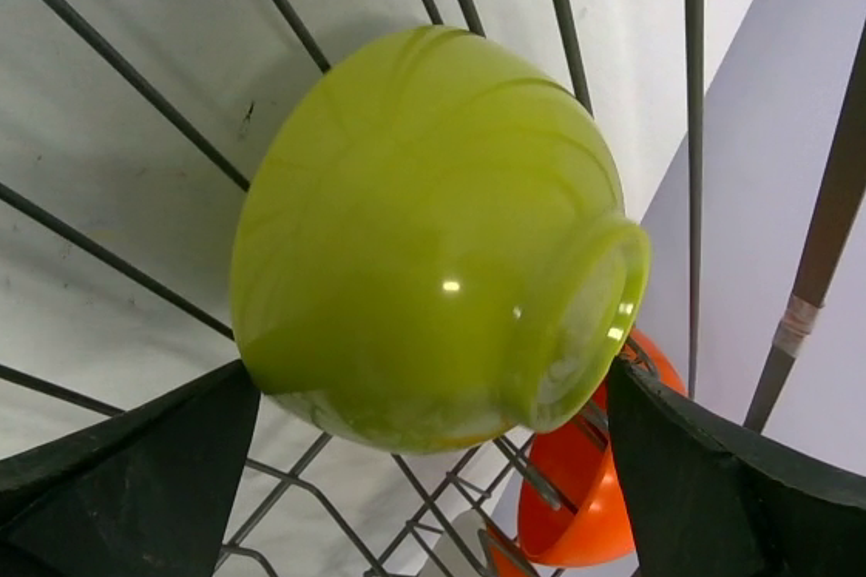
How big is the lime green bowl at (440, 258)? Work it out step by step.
True size ≈ 9.2 cm
Edges: (338, 434), (544, 75)
Size in the image = sqrt((544 - 338)^2 + (434 - 75)^2) = 414 px
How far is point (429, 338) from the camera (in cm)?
11.4
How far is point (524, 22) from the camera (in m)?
0.195
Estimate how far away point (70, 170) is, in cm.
12.5
